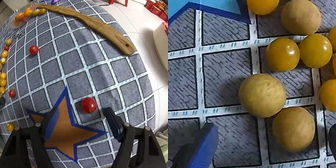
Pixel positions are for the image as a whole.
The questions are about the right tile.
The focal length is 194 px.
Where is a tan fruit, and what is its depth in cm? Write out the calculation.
Position in the image: (293, 128)
Edges: (272, 131), (315, 127)
Span in the image = sqrt((315 - 272)**2 + (131 - 127)**2) = 43 px
Physical span ~ 2.6 cm
Depth = focal length * physical span / span in the image = 194 * 2.6 / 43 = 11.7 cm
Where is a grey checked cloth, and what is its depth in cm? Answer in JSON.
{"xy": [176, 80], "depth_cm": 12.5}
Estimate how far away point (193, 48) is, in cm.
12.8
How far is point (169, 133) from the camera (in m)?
0.120
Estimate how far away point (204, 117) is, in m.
0.122
